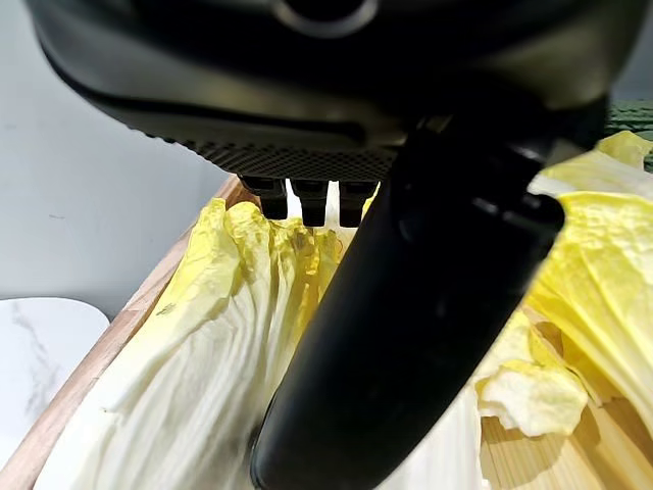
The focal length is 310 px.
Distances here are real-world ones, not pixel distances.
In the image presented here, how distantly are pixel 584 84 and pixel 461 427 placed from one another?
0.11 meters

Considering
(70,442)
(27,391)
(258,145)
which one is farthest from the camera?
(27,391)

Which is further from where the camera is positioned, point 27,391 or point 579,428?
point 27,391

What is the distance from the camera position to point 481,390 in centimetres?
14.0

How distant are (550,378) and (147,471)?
15.8 cm

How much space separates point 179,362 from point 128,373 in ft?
0.05

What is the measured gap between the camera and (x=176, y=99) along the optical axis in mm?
52

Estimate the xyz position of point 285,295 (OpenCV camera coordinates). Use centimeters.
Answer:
(-2.5, 1.7, 13.7)

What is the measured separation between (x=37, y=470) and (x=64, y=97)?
685 millimetres

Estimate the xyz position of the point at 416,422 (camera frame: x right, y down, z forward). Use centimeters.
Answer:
(1.5, 3.3, 6.2)

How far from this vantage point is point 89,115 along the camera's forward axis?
0.56 m

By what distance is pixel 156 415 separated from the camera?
0.10 meters

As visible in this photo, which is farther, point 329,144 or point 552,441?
point 552,441

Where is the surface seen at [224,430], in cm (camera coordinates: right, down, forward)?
(-3.8, 5.7, 10.3)

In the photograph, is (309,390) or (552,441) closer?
(309,390)

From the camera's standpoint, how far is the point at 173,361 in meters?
0.11

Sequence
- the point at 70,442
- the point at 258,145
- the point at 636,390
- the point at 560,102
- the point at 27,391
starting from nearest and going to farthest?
the point at 560,102, the point at 258,145, the point at 70,442, the point at 636,390, the point at 27,391

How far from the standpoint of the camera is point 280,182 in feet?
0.41

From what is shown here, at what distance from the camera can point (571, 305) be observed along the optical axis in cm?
14.7

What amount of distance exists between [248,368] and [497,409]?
0.369ft

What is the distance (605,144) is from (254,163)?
1.012 feet

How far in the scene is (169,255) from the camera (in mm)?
173

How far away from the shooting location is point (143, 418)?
0.321 feet
